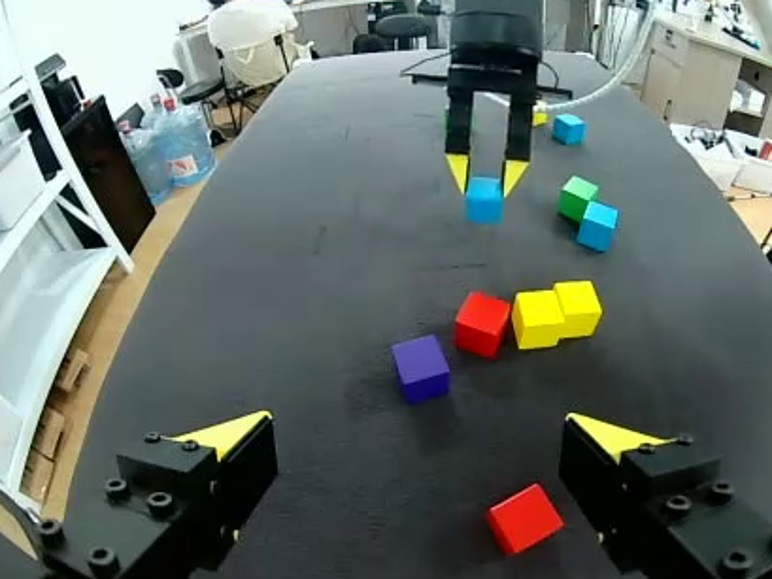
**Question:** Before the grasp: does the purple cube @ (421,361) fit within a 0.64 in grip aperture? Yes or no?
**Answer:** No.

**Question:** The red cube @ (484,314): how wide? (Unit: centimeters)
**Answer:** About 3.3 cm.

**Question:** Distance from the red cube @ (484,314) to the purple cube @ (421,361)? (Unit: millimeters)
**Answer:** Close to 56 mm.

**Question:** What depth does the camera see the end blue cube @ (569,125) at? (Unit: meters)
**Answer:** The depth is 0.458 m.

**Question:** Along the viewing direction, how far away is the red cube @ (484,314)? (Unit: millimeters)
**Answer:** I'd estimate 271 mm.

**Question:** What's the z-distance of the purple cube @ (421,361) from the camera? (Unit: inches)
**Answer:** The camera is 9.8 in from the purple cube @ (421,361).

